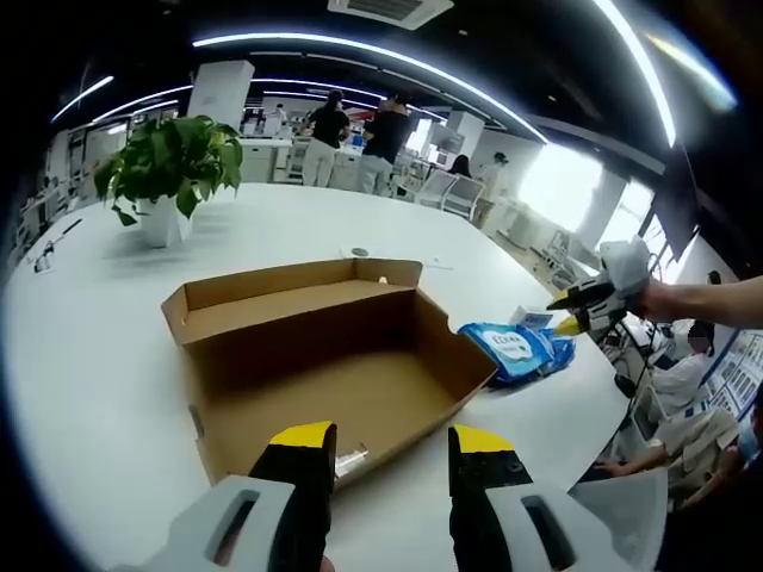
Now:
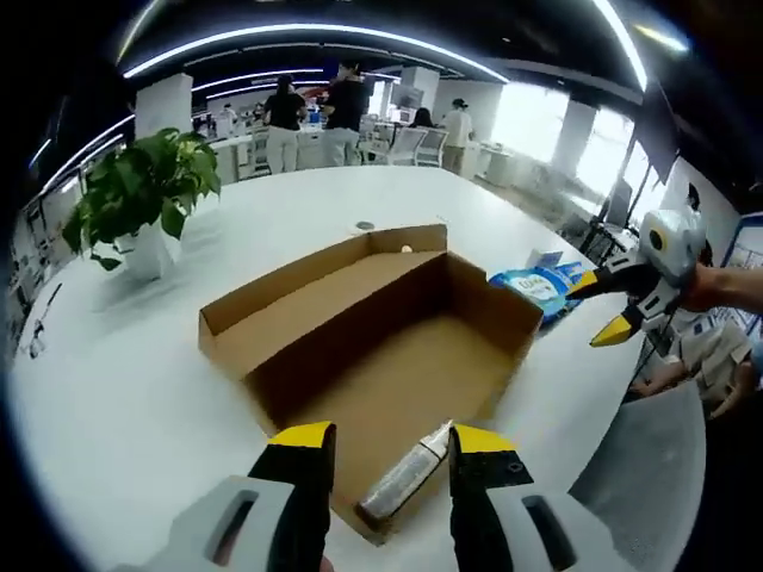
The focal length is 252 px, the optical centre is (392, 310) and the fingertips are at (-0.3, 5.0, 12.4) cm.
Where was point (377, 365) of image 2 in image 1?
[318, 380]
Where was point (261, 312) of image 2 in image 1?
[235, 303]
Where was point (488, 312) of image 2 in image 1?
[441, 356]
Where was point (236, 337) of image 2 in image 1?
[203, 315]
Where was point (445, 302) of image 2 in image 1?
[406, 338]
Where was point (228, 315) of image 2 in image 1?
[206, 296]
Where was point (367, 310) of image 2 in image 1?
[318, 323]
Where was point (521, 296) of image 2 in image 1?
[484, 348]
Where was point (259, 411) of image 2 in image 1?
[195, 386]
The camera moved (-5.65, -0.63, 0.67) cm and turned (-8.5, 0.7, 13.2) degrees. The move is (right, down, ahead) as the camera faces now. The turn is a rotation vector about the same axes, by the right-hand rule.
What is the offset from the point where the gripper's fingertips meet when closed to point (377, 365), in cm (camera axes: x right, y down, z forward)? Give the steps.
Same point in image 1: (318, 380)
Lens distortion: small
Corrected for the turn = (318, 380) rotated by (8.5, -0.7, -13.2) degrees = (330, 356)
Parallax in x = 330 - 377 = -47 px
Pixels from centre = 330 - 392 = -62 px
Depth = (focal length * move right - pixels from centre * move ahead) / parallax = (252 * (-5.65) - (-62) * 0.67) / (-47) = (-1423.8 - (-41.54)) / (-47) = -1382.26 / (-47) = 29.4 cm
Right of the camera = (x - centre x) * depth / focal length = (377 - 392) * 29.4 / 252 = -1.8 cm
Down from the camera = (y - centre y) * depth / focal length = (365 - 310) * 29.4 / 252 = 6.4 cm
Offset = (right, down, depth) - fingertips = (-1.8, 6.4, 29.4) - (-0.3, 5.0, 12.4) = (-1.5, 1.4, 17.0) cm
Would closing now pinch that exact spot? no
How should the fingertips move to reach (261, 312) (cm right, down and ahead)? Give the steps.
Same point in image 1: (235, 303)
Lens distortion: too large to triangulate
Depth ≈ 28.6 cm
Right of the camera ≈ -16.5 cm
Down from the camera ≈ 0.3 cm
Offset = (right, down, depth) - fingertips = (-16.5, 0.3, 28.6) - (-0.3, 5.0, 12.4) = (-16.2, -4.7, 16.2) cm
Would closing now pinch that exact spot? no
